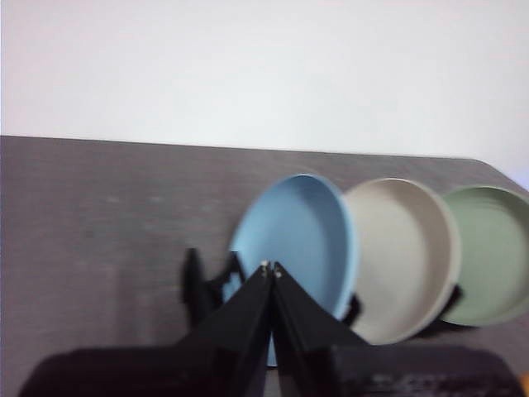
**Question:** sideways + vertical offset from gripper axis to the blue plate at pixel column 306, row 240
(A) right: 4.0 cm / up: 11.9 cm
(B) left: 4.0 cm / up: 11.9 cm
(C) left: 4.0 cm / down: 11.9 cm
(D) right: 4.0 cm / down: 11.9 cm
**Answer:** D

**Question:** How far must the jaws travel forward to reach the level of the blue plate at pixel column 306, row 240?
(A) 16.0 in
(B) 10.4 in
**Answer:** B

